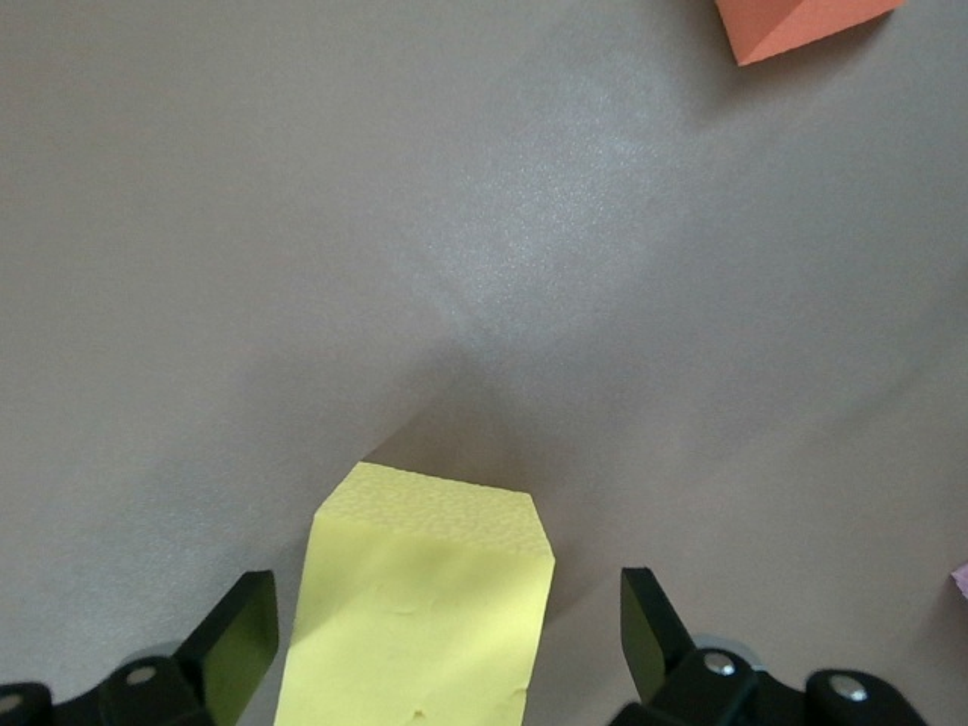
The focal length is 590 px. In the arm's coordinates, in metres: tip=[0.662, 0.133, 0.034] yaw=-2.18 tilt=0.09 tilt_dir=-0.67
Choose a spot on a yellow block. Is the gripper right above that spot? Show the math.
Yellow block: pixel (425, 607)
Going straight down, the gripper lands at: (449, 578)
Gap right in the image: about -0.005 m
Gap up in the image: about 0.003 m
Image right, in the arm's axes = (cos(yaw), sin(yaw)) = (cos(-2.18), sin(-2.18)) = (-0.572, -0.820)
Image up, in the arm's axes = (-sin(yaw), cos(yaw)) = (0.820, -0.572)
Move = gap right * image right + gap up * image up = -0.005 * (-0.572, -0.820) + 0.003 * (0.820, -0.572) = (0.005, 0.002) m
Goal = tip + move = (0.662, 0.133) + (0.005, 0.002) = (0.667, 0.135) m
Distance to move = sqrt(0.005^2 + 0.002^2) = 0.005 m
Lined up (within 0.02 m)? 0.005 < 0.02, so yes
